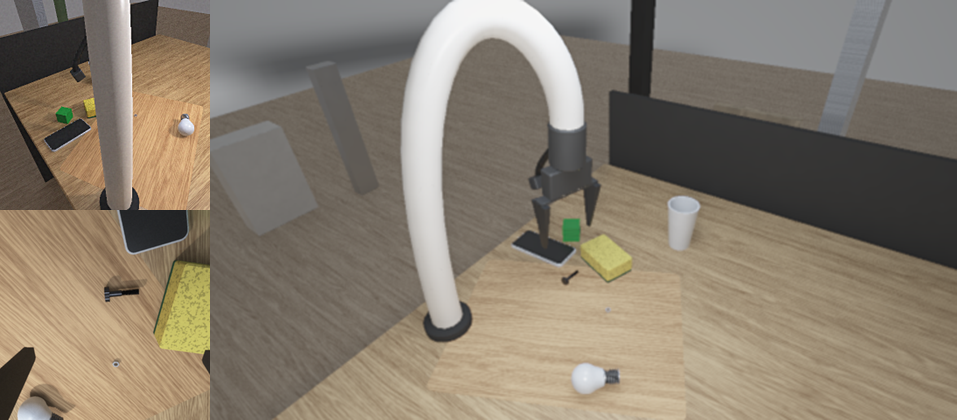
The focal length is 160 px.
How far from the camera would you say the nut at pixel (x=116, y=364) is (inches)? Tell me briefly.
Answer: About 10.3 inches.
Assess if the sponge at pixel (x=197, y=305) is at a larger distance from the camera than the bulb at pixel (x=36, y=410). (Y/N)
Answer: N
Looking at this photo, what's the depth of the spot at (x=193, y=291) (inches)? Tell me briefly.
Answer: Roughly 6.8 inches from the viewpoint.
